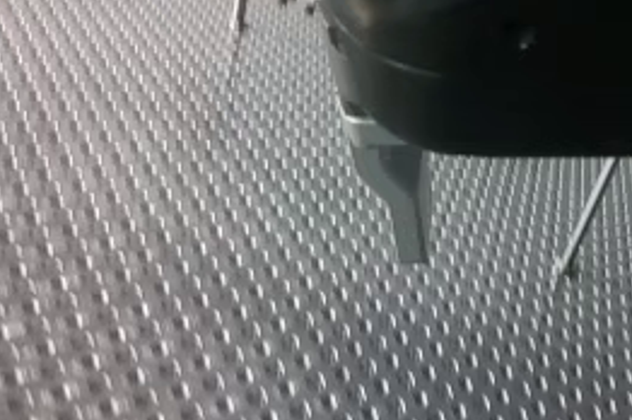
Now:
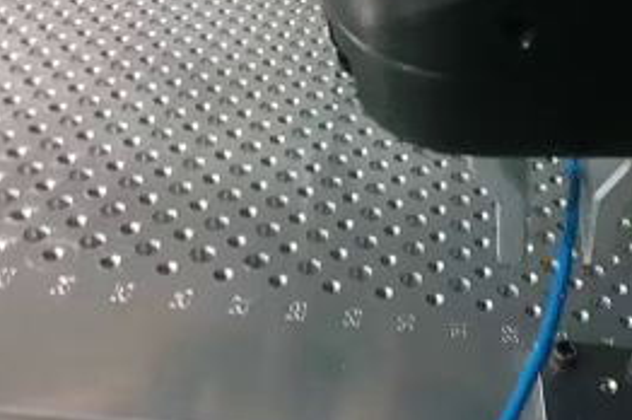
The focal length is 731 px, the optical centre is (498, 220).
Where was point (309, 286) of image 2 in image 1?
out of view
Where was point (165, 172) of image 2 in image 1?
out of view
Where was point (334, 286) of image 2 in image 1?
out of view
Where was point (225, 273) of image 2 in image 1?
out of view
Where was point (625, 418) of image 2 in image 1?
out of view
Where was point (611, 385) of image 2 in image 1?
out of view
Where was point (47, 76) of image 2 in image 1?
[340, 310]
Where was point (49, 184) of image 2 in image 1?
out of view
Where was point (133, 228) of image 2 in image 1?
out of view
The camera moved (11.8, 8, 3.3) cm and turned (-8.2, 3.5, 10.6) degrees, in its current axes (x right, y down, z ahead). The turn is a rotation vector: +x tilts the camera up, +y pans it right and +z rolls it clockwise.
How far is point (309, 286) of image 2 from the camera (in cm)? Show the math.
Same point in image 1: out of view, so can't triangulate
Depth ≈ 28.0 cm
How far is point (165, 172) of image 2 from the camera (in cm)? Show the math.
Same point in image 1: out of view, so can't triangulate
Depth ≈ 32.1 cm
